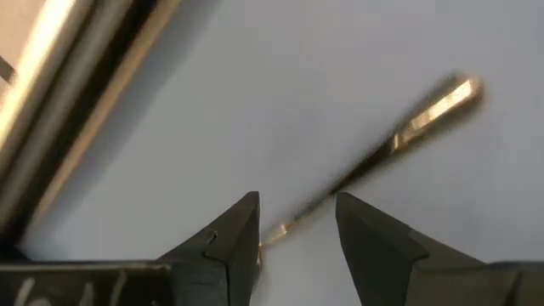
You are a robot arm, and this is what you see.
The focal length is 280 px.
Estimate the camera's range to the point at (271, 13). Reply in plain English. Answer: The camera is 11 cm from the point at (271, 13).
How distant is the point at (282, 265) from the point at (271, 13)? Reply in plain English. Answer: Approximately 12 cm.
Estimate the true distance between the point at (172, 209) and the point at (519, 24). Reply in plain English. Answer: I get 17 cm.
distance from camera to the point at (172, 209)? Reply in plain English. Answer: Its depth is about 14 cm.
